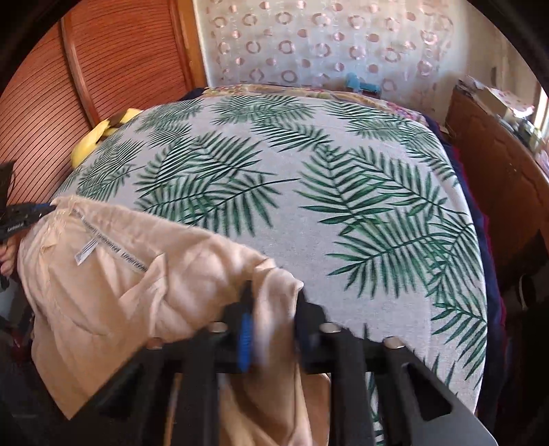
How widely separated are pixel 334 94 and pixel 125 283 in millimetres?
1344

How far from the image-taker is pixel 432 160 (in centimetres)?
21.0

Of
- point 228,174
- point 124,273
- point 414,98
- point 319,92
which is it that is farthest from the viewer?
point 414,98

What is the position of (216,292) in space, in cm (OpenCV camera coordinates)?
(-3.3, 3.3, 12.0)

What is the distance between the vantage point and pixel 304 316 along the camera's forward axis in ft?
0.295

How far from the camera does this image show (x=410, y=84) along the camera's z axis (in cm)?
123.8

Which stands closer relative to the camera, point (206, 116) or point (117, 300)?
point (117, 300)

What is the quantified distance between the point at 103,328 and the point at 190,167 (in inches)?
6.97

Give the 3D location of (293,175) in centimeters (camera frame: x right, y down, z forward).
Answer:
(1.8, -5.6, 19.2)

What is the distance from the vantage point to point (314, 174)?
0.192 metres

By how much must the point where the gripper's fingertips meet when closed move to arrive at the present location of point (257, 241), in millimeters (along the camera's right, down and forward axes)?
(-12, -33, 24)

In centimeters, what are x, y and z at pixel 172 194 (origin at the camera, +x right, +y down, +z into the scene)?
(-9.8, -4.1, 19.1)

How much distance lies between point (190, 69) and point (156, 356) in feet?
4.923

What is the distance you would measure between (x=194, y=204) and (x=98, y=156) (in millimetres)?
300

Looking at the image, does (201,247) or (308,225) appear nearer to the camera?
(201,247)

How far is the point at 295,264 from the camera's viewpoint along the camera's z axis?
0.464 ft

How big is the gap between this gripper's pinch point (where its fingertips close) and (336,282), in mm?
40

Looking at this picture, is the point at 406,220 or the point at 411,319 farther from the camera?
the point at 406,220

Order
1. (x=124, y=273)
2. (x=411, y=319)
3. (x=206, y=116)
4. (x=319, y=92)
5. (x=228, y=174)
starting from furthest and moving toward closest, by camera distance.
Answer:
(x=319, y=92), (x=206, y=116), (x=228, y=174), (x=124, y=273), (x=411, y=319)

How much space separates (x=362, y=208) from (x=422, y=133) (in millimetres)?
234

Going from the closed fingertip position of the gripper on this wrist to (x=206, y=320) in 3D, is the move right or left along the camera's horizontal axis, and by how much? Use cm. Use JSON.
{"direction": "left", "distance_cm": 3.9}

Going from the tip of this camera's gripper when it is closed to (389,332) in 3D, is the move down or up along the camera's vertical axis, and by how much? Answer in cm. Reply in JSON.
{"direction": "down", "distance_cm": 2.3}

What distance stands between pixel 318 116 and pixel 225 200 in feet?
0.632

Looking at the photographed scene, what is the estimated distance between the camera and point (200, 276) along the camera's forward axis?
0.124 metres

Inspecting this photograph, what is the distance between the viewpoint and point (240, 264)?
0.417 ft

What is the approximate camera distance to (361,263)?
5.47 inches

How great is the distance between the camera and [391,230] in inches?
6.05
